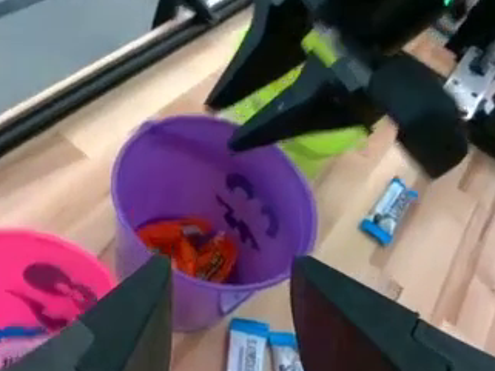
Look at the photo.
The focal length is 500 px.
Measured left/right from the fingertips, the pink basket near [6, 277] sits thirteen centimetres to the left.
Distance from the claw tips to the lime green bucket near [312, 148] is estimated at thirty-four centimetres.
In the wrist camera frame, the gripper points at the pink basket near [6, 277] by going down.
